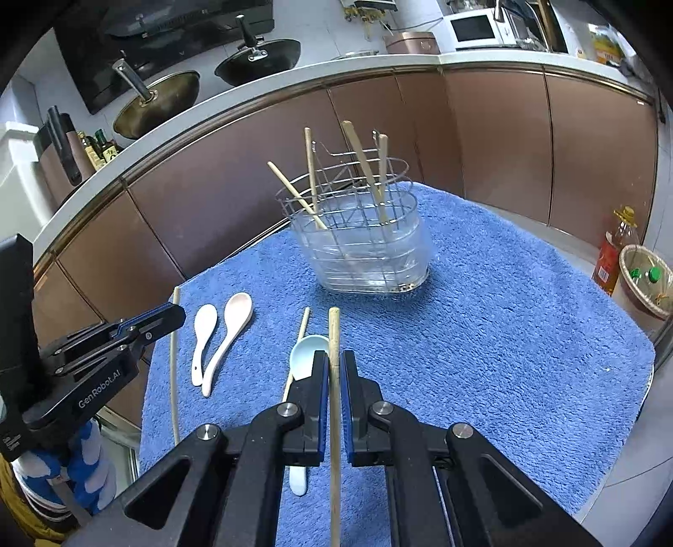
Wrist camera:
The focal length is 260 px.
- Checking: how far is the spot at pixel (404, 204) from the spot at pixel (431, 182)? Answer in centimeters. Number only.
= 84.7
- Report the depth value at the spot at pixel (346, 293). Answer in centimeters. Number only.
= 32.4
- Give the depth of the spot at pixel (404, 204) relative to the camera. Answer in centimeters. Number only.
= 23.3
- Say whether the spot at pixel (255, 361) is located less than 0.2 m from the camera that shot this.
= no
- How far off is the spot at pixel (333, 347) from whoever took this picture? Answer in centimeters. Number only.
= 12.4
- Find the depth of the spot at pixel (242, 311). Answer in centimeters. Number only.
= 33.4
